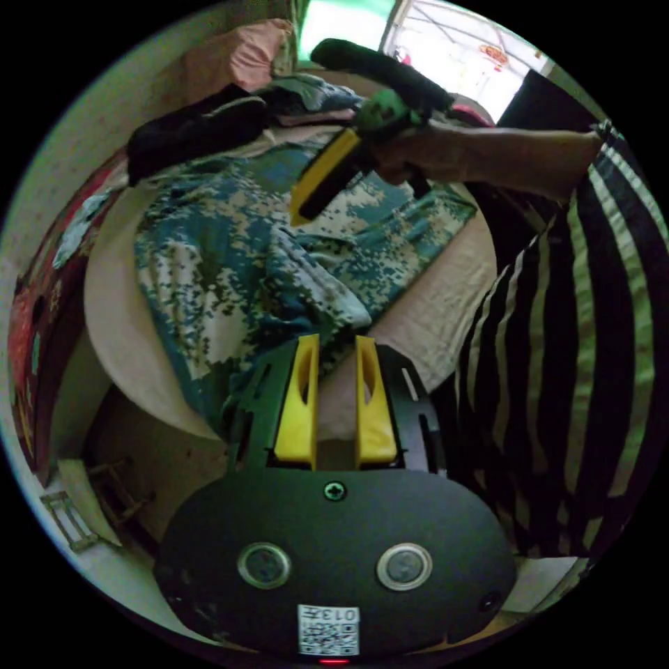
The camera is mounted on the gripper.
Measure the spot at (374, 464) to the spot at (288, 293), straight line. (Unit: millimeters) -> I'd say 163 mm.
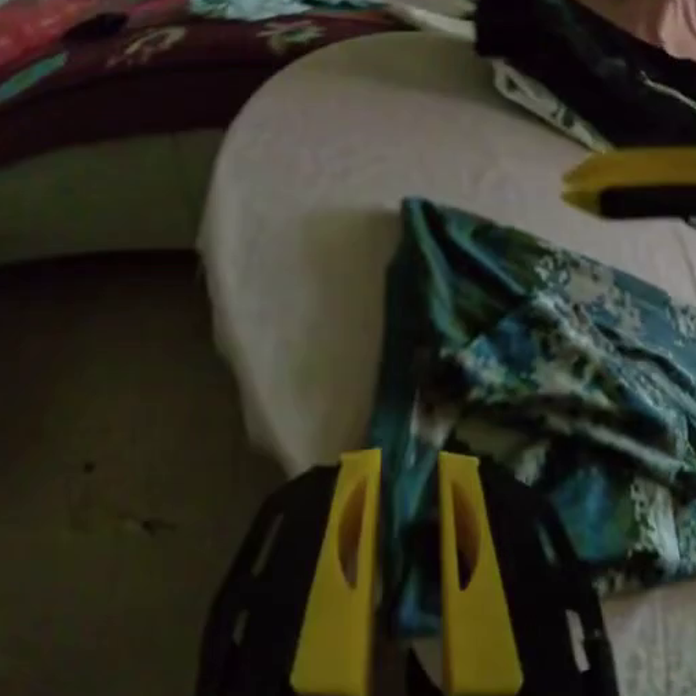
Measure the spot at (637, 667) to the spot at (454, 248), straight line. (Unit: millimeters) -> I'd say 268 mm.
